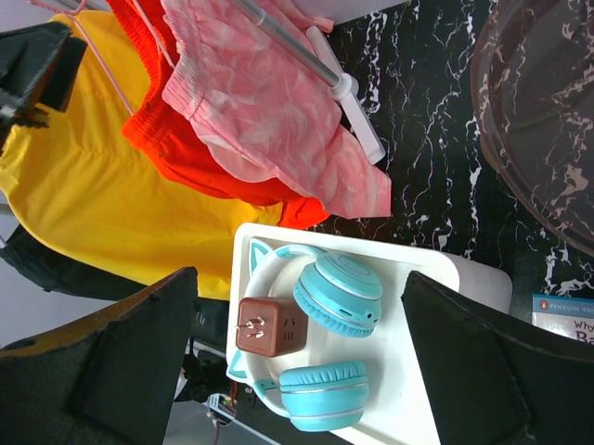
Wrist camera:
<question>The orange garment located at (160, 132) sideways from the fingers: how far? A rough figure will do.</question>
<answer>Probably 0.18m left.</answer>
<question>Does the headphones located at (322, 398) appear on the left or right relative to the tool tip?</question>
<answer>Right, as far as I can tell.</answer>
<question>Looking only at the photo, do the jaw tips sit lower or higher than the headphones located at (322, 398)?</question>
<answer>The jaw tips are higher in the photo.</answer>
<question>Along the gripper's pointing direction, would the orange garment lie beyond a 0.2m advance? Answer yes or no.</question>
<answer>yes</answer>
